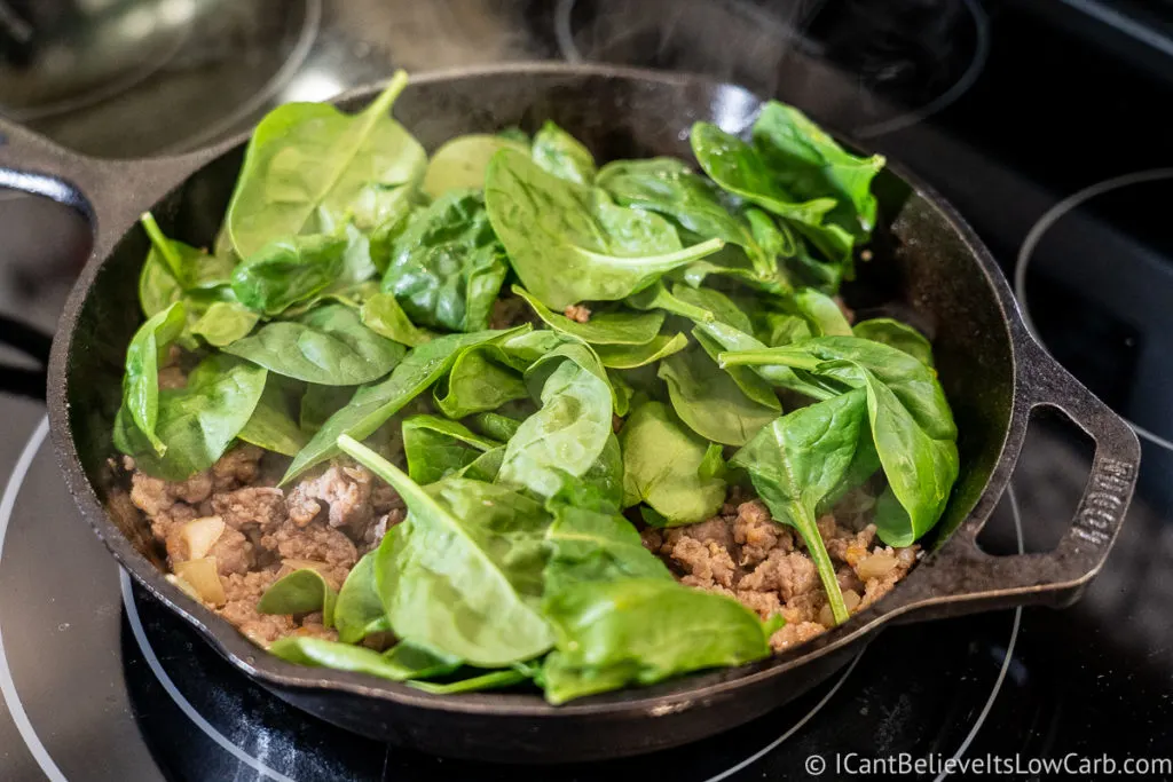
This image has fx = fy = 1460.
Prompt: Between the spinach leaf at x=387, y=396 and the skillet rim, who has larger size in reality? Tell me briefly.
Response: The skillet rim, at its longest.

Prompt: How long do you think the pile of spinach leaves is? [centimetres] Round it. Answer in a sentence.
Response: I'd put the pile of spinach leaves at 27cm.

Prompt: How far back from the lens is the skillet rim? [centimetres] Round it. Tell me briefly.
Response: Depth: 39cm.

